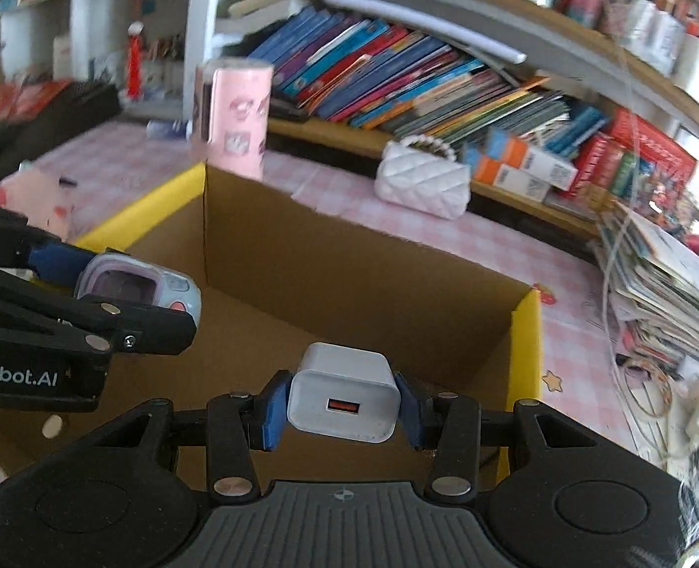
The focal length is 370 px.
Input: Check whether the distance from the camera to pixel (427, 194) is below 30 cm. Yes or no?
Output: No
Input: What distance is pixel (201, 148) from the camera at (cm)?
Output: 35.2 cm
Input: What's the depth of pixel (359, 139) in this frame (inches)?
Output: 22.0 in
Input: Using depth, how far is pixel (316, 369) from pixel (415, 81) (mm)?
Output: 530 mm
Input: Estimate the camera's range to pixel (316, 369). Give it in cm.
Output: 12.3 cm
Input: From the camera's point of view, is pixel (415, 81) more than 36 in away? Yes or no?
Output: No
